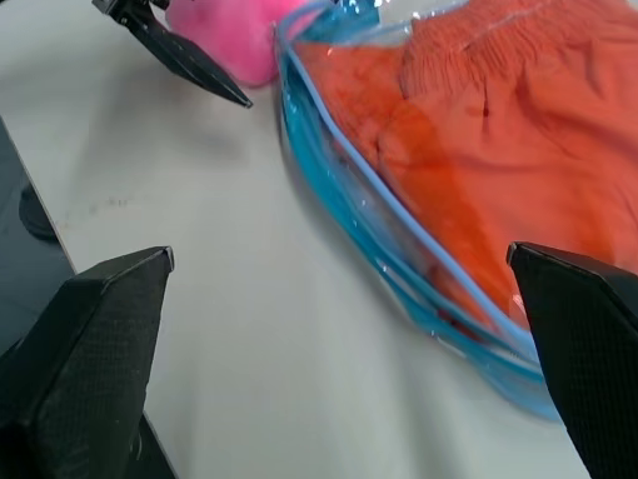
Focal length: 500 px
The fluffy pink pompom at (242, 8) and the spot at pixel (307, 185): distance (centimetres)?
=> 11 centimetres
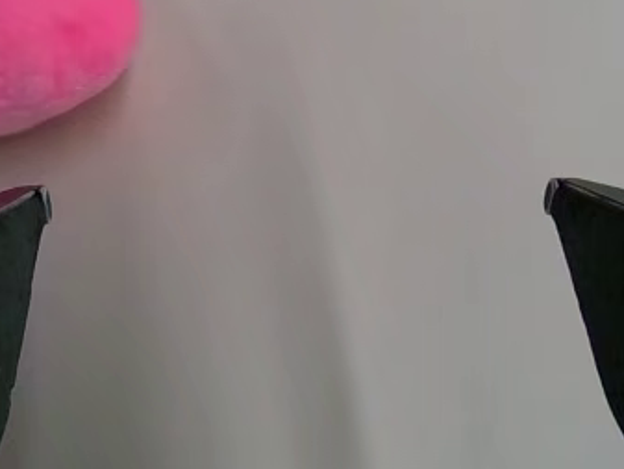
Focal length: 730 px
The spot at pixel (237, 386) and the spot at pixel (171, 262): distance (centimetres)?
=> 4 centimetres
